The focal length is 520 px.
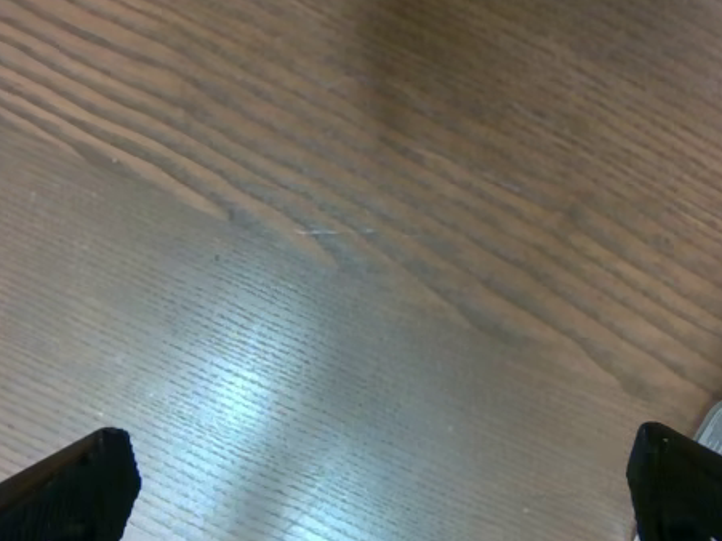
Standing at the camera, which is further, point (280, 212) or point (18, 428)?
point (18, 428)

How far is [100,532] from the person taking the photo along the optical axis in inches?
3.40

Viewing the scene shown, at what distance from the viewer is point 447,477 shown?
0.919ft

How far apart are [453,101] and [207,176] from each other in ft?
0.408

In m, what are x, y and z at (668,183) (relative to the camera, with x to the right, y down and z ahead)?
(0.151, -0.043, 0.250)

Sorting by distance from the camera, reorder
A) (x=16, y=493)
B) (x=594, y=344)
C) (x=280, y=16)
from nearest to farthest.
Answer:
(x=16, y=493), (x=280, y=16), (x=594, y=344)

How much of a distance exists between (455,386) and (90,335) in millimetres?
191

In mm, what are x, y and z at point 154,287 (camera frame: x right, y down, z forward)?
(-105, 8, 265)

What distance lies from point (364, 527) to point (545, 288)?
6.41 inches

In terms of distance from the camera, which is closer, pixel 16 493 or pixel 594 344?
pixel 16 493

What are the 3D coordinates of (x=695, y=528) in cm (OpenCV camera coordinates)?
(4.2, 3.3, 6.4)

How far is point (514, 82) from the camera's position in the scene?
0.801 ft

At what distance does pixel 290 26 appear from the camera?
242 millimetres

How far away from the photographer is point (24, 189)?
25.8cm

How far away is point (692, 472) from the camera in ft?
0.231

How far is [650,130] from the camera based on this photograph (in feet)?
0.809

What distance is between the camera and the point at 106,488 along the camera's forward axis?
0.087 metres

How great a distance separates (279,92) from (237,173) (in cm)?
4.4

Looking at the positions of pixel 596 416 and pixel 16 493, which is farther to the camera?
pixel 596 416

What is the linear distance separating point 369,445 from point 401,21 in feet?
0.699

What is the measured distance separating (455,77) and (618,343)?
0.157 m

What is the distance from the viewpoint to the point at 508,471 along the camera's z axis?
27.9 centimetres

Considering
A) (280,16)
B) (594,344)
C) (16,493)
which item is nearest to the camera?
(16,493)
